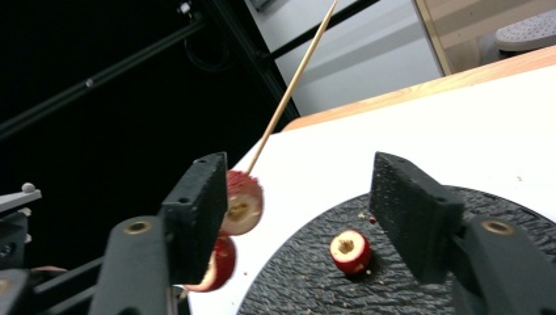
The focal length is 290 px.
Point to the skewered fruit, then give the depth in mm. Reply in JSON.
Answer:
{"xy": [245, 205], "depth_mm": 133}

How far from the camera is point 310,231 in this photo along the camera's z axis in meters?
0.25

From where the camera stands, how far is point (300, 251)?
0.790ft

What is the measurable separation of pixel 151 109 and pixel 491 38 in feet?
5.94

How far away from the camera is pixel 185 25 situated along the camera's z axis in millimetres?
1344

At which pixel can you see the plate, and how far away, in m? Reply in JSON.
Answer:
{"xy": [421, 295], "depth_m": 0.164}

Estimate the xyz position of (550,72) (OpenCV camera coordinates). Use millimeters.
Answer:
(261, -81, 272)

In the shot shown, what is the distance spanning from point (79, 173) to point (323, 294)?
1.11 metres

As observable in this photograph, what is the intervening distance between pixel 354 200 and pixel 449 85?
25.8 centimetres

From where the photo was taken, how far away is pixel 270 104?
1552mm

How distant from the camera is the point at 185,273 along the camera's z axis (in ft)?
0.24

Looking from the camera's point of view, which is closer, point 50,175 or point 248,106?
point 50,175

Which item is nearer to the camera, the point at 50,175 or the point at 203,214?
the point at 203,214

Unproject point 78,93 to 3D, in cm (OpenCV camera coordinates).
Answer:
(-71.1, -22.6, 100.9)

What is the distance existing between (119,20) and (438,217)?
4.581 ft

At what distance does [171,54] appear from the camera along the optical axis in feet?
4.20

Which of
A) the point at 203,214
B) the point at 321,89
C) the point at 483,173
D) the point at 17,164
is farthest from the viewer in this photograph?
the point at 321,89

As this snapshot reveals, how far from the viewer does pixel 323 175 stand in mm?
362

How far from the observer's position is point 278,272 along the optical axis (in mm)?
234
